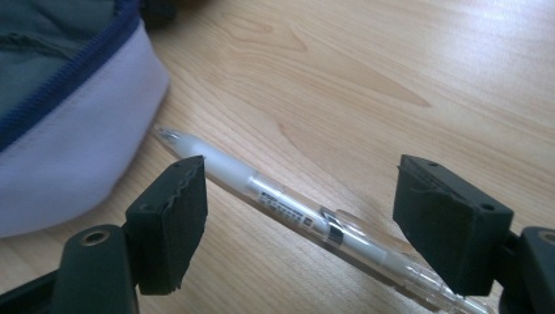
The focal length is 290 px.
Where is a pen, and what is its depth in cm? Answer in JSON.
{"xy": [299, 212], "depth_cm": 11.3}
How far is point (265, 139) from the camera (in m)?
0.135
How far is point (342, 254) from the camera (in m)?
0.110
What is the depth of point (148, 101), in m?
0.126
